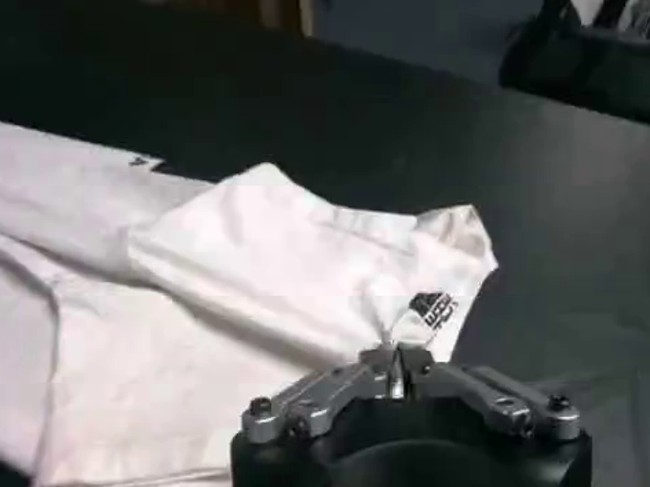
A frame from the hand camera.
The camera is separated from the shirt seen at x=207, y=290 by 27.0 centimeters.
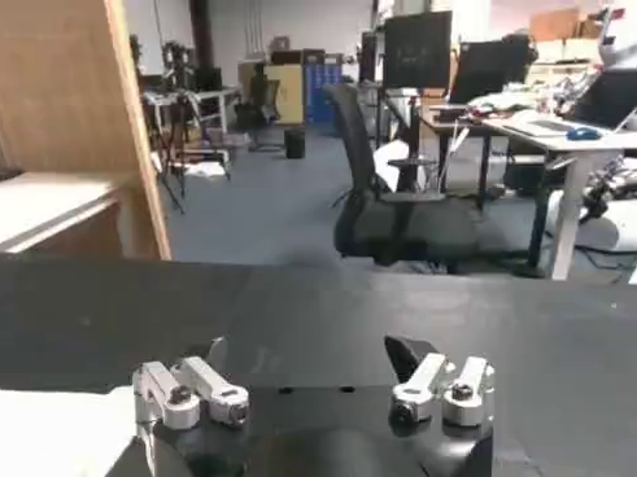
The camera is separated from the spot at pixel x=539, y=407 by 34.9 centimeters.
